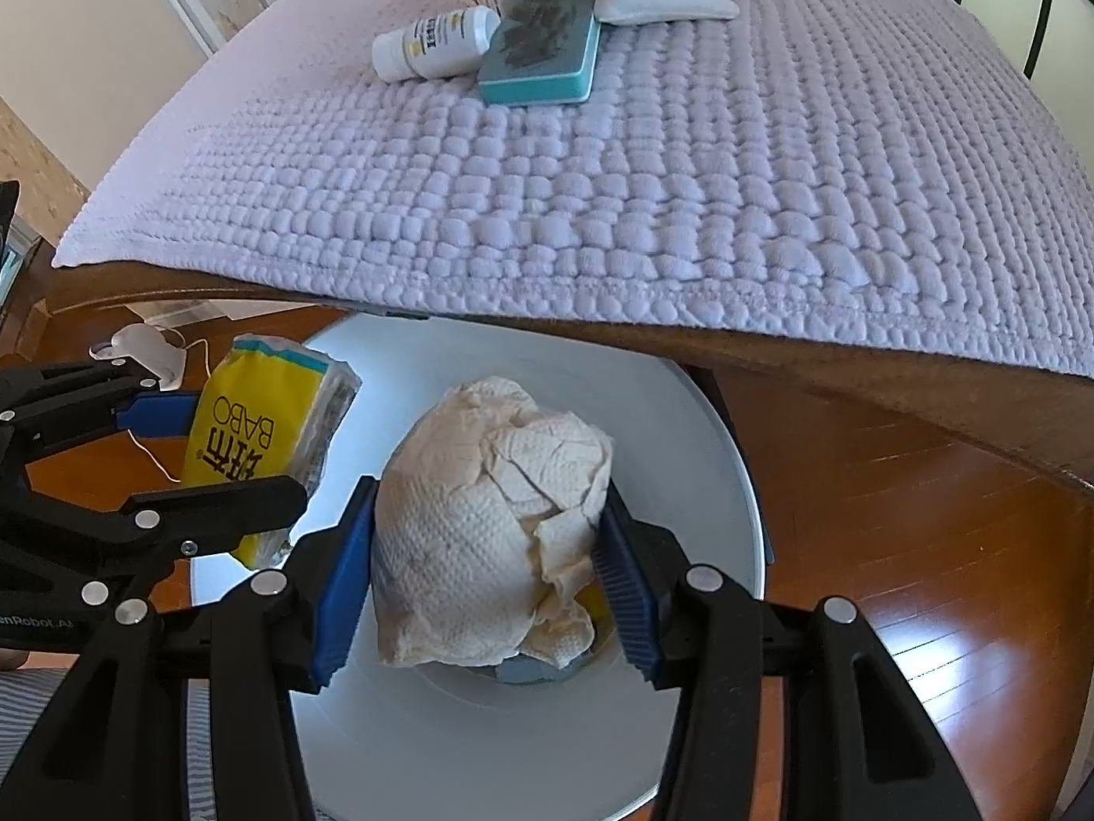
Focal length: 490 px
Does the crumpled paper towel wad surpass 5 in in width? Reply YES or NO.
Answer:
NO.
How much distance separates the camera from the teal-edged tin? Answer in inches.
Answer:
6.7 in.
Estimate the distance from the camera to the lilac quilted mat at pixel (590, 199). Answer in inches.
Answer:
5.9 in.
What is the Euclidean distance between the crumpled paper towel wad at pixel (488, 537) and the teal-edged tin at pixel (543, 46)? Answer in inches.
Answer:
7.4 in.
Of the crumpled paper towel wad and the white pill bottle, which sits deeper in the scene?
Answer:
The white pill bottle.
